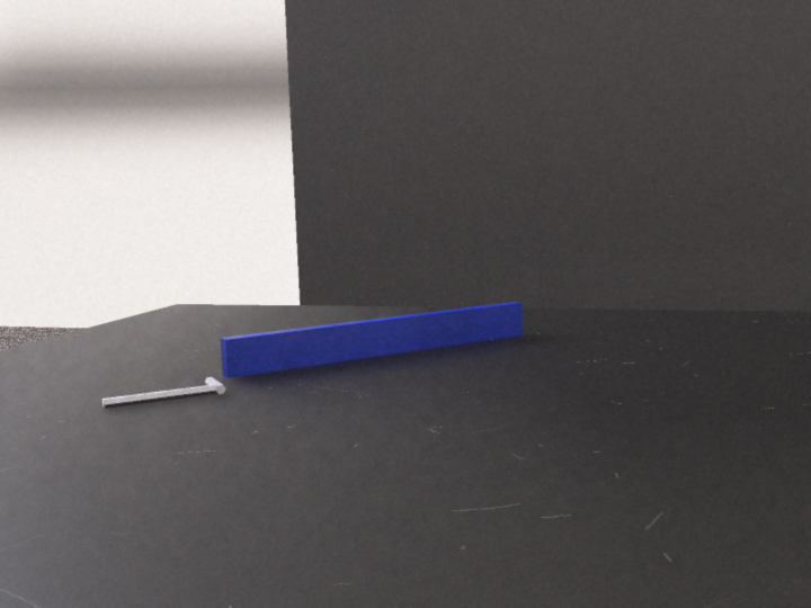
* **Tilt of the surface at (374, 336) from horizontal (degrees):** 90
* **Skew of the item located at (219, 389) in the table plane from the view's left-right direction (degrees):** 26
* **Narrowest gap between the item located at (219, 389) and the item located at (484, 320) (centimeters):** 2
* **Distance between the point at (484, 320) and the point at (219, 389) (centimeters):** 21
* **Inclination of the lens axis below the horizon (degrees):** 8
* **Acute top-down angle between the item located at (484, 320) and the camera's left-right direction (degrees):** 31
